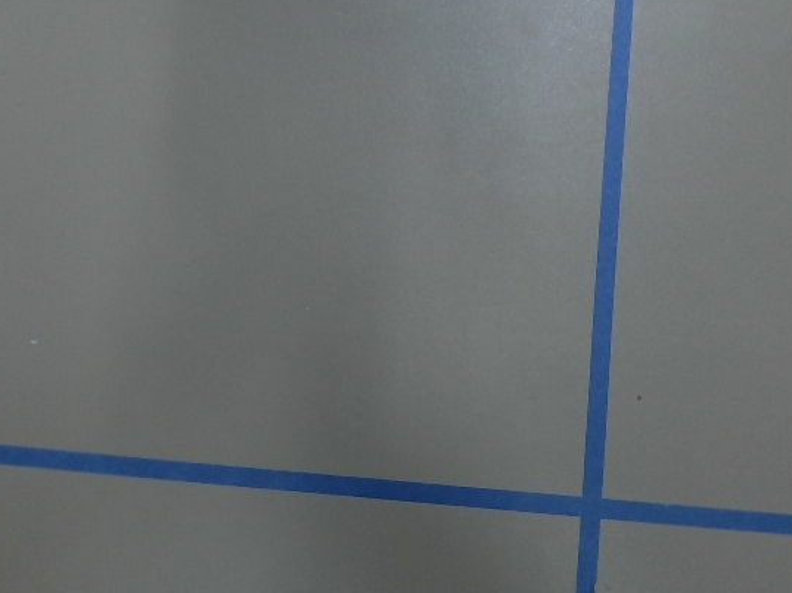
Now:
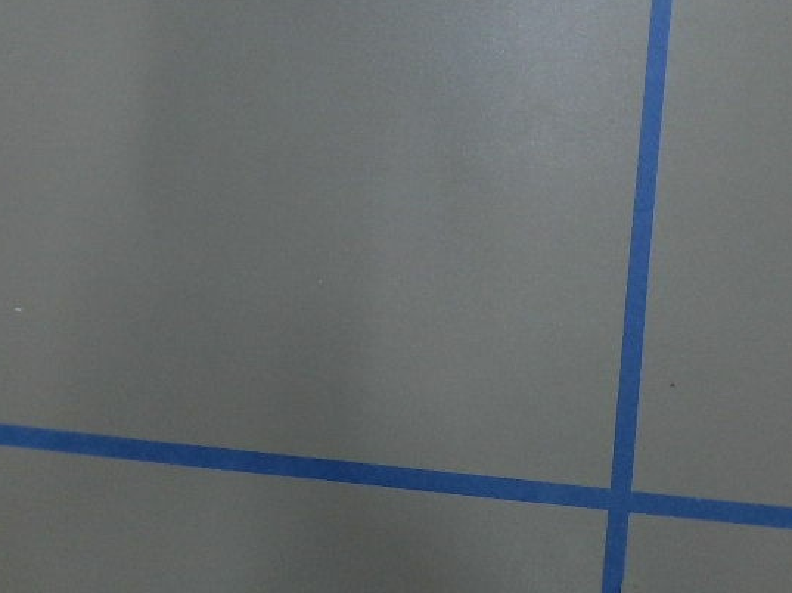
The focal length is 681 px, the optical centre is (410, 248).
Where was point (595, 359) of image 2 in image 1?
[565, 375]
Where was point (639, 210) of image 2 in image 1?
[603, 235]
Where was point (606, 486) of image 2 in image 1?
[579, 494]
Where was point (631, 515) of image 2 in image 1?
[602, 521]
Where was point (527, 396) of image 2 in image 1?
[503, 411]
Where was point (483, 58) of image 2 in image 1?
[453, 98]
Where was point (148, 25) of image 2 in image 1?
[145, 80]
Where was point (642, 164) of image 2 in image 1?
[604, 192]
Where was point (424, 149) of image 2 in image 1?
[401, 185]
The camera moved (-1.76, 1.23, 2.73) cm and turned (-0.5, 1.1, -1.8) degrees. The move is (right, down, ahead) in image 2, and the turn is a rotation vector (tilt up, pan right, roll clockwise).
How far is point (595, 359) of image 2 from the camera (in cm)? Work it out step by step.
Same point in image 1: (565, 375)
Lens distortion: small
With the camera's turn undone = (565, 375) rotated by (0.5, -1.1, 1.8) degrees = (547, 373)
Disparity in x = 547 - 595 = -48 px
Pixels from centre = 547 - 410 = 137 px
Depth = (focal length × move right - pixels from centre × move ahead) / disparity = (681 × (-1.76) - 137 × 2.73) / (-48) = (-1198.56 - 374.01) / (-48) = -1572.57 / (-48) = 32.8 cm
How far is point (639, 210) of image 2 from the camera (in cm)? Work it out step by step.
Same point in image 1: (603, 235)
Lens distortion: small
With the camera's turn undone = (603, 235) rotated by (0.5, -1.1, 1.8) degrees = (589, 235)
Disparity in x = 589 - 639 = -50 px
Pixels from centre = 589 - 410 = 179 px
Depth = (focal length × move right - pixels from centre × move ahead) / disparity = (681 × (-1.76) - 179 × 2.73) / (-50) = (-1198.56 - 488.67) / (-50) = -1687.23 / (-50) = 33.7 cm
